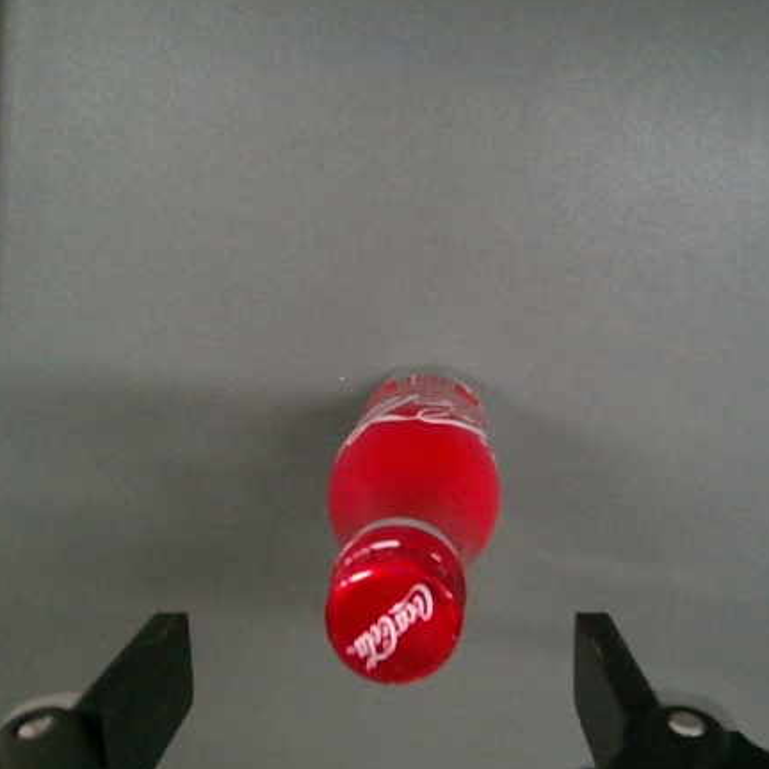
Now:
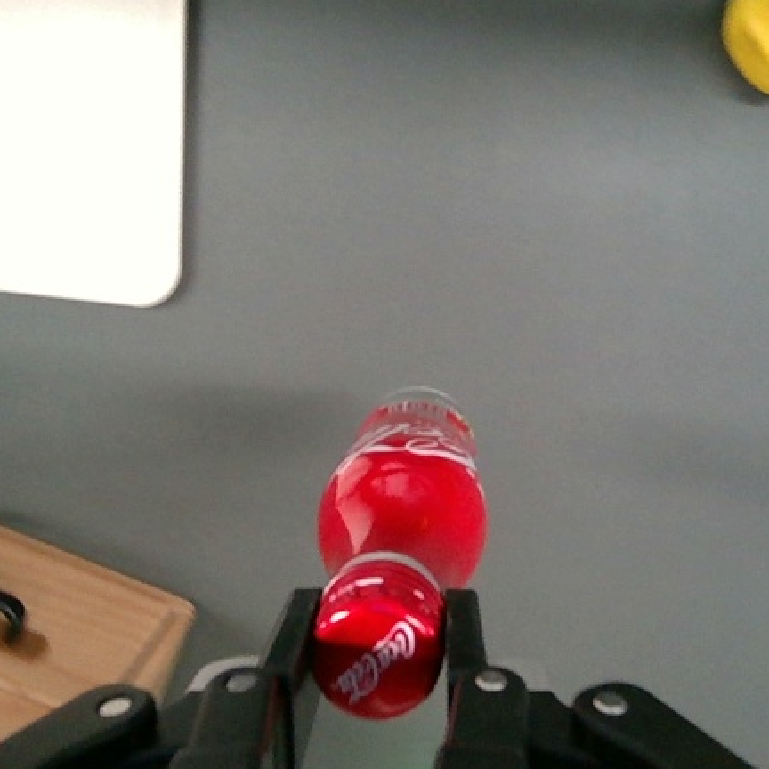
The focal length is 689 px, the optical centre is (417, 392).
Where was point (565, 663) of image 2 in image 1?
out of view
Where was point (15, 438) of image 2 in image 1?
out of view
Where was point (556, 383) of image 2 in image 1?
[629, 529]
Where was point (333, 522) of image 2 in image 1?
moved
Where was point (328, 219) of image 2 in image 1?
[232, 215]
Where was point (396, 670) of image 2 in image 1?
moved
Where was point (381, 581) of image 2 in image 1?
moved
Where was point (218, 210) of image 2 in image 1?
[34, 189]
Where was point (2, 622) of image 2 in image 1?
out of view
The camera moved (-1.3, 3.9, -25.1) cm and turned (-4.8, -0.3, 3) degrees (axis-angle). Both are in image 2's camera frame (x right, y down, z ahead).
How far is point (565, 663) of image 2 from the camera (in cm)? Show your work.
Match in image 1: out of view, so can't triangulate
Depth ≈ 64.4 cm
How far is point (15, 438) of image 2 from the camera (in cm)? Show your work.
Match in image 1: out of view, so can't triangulate
Depth ≈ 58.9 cm
